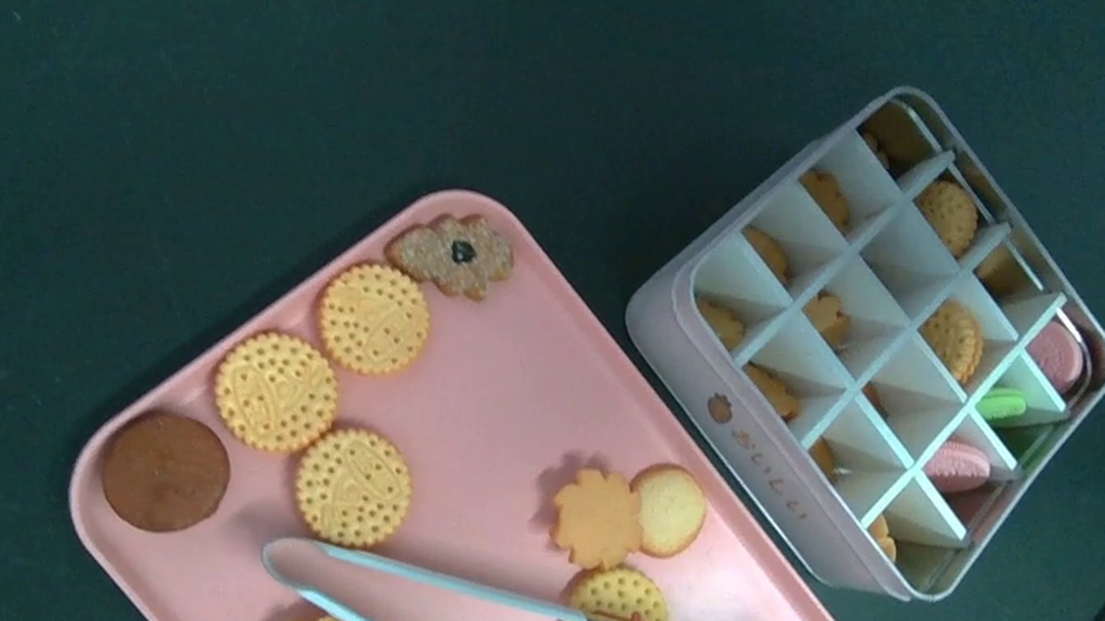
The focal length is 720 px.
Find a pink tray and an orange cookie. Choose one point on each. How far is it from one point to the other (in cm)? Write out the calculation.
Pink tray: at (524, 399), depth ≈ 32.4 cm
Orange cookie: at (598, 529), depth ≈ 31.2 cm
Offset across the image ≈ 6.5 cm
Depth offset = 32.4 − 31.2 = 1.2 cm
Straight-line distance = √(offset across the image² + depth offset²) = √(6.5² + 1.2²) = 6.6 cm
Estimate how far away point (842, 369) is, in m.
0.314
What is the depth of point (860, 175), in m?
0.344
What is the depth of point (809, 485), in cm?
30.5
